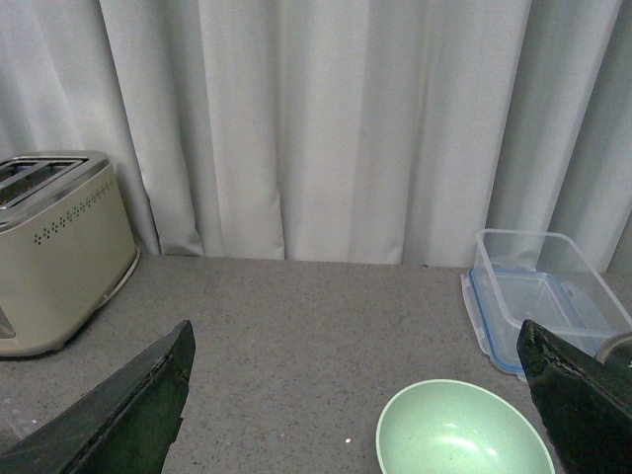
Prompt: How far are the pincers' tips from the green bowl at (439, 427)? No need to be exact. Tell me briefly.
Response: About 33 centimetres from the green bowl.

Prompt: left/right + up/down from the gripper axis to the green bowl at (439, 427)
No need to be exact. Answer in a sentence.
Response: It's 11 centimetres right and 27 centimetres down in the gripper's frame.

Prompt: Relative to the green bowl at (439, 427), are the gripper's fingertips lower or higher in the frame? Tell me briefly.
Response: In the frame, the gripper's fingertips appear higher than the green bowl at (439, 427).

